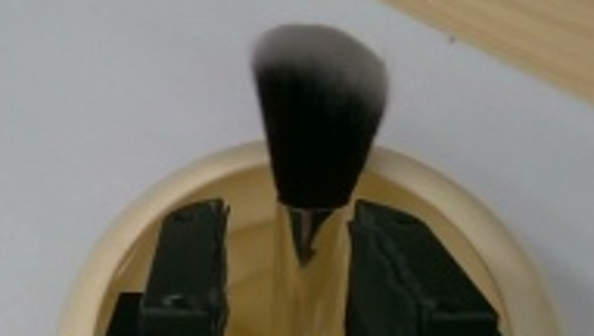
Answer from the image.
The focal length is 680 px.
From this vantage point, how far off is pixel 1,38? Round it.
30cm
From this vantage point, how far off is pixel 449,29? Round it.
32cm
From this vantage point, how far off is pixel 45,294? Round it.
24cm
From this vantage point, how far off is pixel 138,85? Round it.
28cm
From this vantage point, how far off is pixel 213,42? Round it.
29cm
